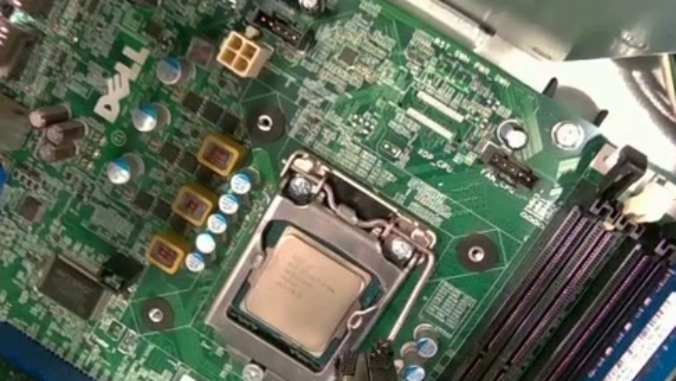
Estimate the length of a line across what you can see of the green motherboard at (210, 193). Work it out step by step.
Actual size ≈ 16.8 cm
Opposite edges: (12, 76), (465, 344)
Size in pixels = √((465 − 12)² + (344 − 76)²) = 526 px
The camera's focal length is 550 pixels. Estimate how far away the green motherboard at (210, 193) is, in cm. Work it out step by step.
Distance from the camera = focal length × actual size ÷ size in pixels = 550 × 16.8 ÷ 526 = 17.6 cm
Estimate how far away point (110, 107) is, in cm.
17.6
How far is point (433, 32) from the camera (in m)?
0.160
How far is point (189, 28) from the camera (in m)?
0.169
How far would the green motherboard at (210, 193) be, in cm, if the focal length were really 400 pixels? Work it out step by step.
Distance from the camera = focal length × actual size ÷ size in pixels = 400 × 16.8 ÷ 526 = 12.8 cm
